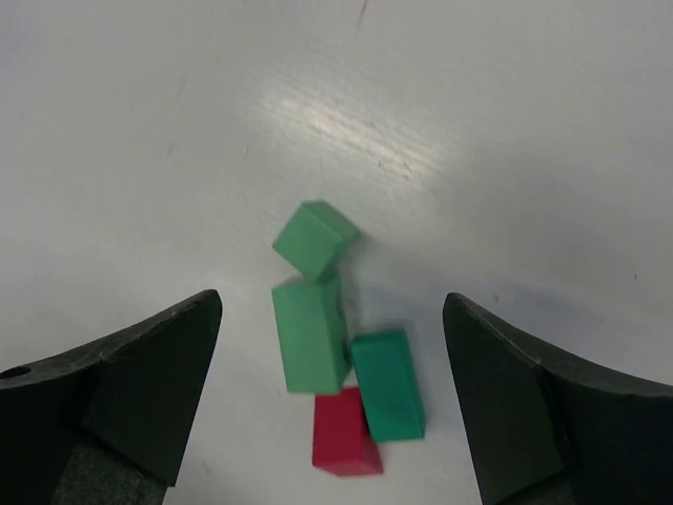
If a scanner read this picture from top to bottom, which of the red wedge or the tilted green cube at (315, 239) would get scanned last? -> the red wedge
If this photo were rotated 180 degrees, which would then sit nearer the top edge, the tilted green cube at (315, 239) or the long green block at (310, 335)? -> the long green block
